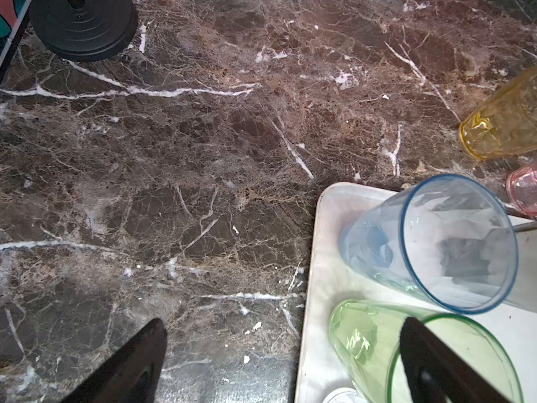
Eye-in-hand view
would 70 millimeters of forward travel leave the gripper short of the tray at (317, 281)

Yep

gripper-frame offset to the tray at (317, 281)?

Go 40 millimeters to the right, 125 millimeters down and 143 millimeters forward.

